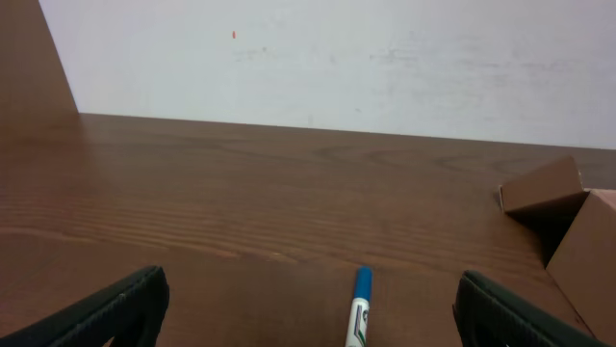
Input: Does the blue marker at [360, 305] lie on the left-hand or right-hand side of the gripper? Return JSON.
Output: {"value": "right"}
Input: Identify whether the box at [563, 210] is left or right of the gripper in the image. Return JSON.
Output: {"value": "right"}
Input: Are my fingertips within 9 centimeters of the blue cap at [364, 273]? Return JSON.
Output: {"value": false}
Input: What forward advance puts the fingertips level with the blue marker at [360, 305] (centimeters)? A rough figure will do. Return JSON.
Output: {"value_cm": 12}
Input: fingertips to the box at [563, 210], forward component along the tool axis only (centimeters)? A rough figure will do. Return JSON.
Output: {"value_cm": 21}
